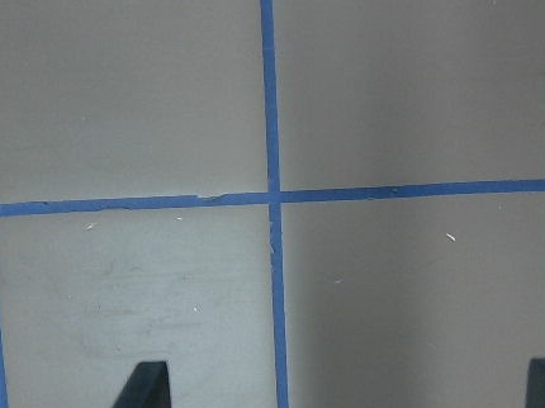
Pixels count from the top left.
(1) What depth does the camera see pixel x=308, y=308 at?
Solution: 19.2 inches
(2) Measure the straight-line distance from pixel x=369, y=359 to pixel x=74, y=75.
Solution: 13.3 inches
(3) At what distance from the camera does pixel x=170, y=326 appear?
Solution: 19.3 inches
